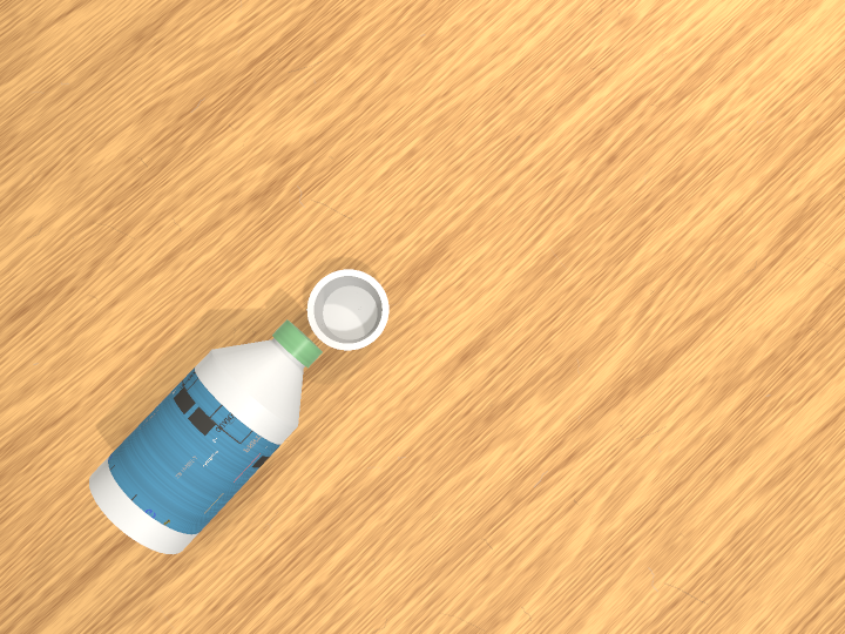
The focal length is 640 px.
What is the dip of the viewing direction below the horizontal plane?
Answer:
About 83°
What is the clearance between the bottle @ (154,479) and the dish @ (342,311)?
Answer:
About 0.004 m
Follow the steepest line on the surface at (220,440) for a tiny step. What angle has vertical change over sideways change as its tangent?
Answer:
About 19°
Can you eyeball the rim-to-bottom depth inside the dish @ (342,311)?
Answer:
About 0.017 m
